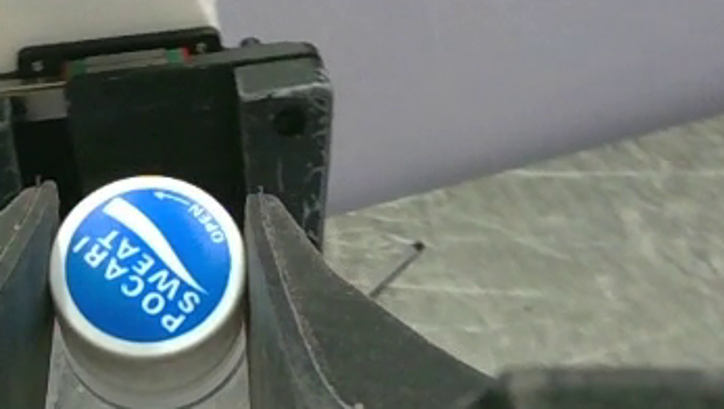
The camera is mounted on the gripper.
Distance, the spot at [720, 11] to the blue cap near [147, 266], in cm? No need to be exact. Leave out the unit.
73

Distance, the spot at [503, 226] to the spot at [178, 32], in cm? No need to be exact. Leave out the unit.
57

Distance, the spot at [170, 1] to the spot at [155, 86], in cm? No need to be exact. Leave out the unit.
2

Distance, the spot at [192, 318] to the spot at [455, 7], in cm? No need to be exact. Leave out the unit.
62

